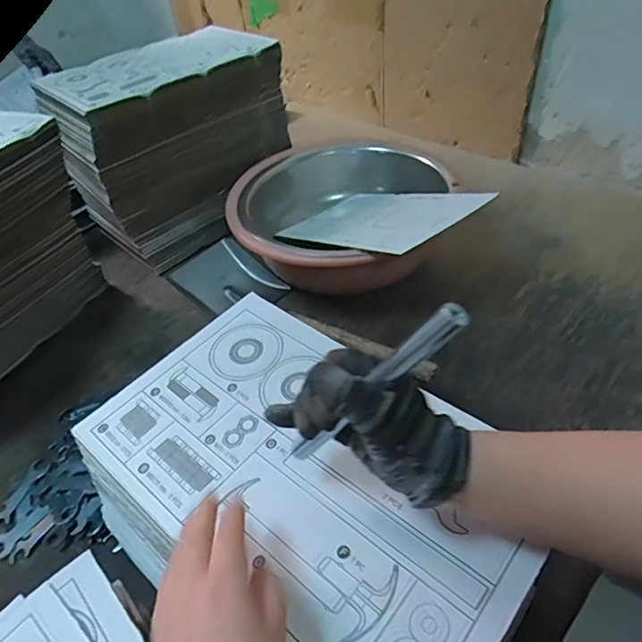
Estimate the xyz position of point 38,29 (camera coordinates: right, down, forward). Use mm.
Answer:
(-1300, -1341, 2317)

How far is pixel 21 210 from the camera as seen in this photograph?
721mm

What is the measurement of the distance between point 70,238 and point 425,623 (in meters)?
0.77

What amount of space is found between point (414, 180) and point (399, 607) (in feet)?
2.37

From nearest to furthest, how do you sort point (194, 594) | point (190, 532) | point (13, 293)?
point (194, 594)
point (190, 532)
point (13, 293)

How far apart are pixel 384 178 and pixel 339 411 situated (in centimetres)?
70.8

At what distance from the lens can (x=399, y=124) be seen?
124.6 centimetres

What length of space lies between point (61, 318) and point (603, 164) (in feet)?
3.31

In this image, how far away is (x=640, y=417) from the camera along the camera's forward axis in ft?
2.09

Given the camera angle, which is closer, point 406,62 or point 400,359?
point 400,359

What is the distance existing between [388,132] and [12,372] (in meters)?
1.00

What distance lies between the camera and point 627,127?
0.91m

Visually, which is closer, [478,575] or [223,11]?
[478,575]

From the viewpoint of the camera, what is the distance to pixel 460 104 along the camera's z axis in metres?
1.11

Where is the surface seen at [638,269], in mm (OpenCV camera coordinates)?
(536, -87, 847)

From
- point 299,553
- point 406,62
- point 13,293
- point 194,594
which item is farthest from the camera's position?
point 406,62

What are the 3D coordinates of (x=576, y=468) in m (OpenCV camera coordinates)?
(0.154, 0.089, 0.303)

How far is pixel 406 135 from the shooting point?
124.7cm

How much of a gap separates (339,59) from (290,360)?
1052 mm

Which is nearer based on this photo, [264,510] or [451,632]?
[451,632]

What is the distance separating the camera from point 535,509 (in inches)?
12.20

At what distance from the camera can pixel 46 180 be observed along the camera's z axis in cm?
75.9

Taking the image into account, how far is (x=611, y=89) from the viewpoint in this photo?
2.786 ft
